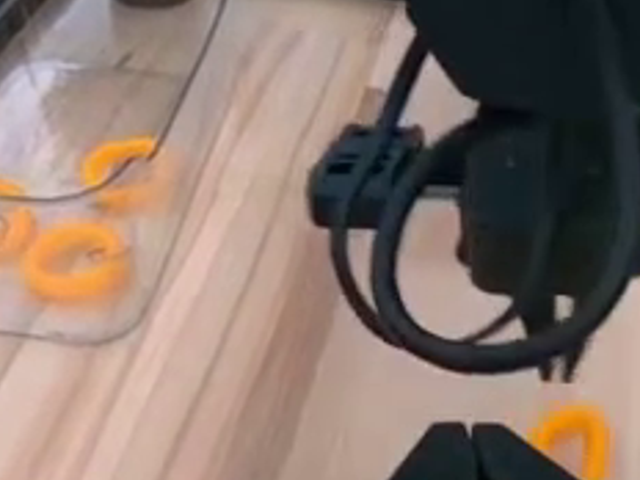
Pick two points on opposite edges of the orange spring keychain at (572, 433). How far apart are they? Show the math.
Physical size ~ 3.6 cm
Endpoints: (548, 415), (610, 461)
Size in pixels = sqrt((610 - 548)**2 + (461 - 415)**2) = 77 px
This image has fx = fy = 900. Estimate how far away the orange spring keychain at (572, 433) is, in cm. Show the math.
Distance = focal length * physical size / size in pixels = 900 * 3.6 / 77 = 42.1 cm
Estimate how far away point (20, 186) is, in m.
0.52
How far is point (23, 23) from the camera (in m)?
0.62
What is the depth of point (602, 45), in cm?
19.6
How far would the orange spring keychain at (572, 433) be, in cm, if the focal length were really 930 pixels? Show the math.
Distance = focal length * physical size / size in pixels = 930 * 3.6 / 77 = 43.5 cm
